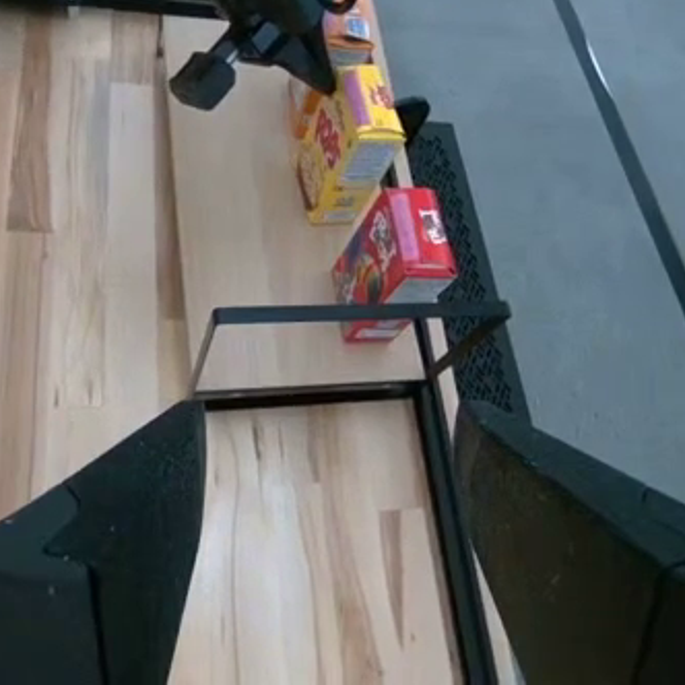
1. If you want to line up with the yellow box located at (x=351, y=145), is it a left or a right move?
right
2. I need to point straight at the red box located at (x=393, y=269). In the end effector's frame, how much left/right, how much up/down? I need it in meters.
right by 0.076 m / down by 0.078 m
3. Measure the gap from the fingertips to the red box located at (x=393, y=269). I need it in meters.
0.384 m
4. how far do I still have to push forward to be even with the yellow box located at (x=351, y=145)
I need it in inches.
17.2 in
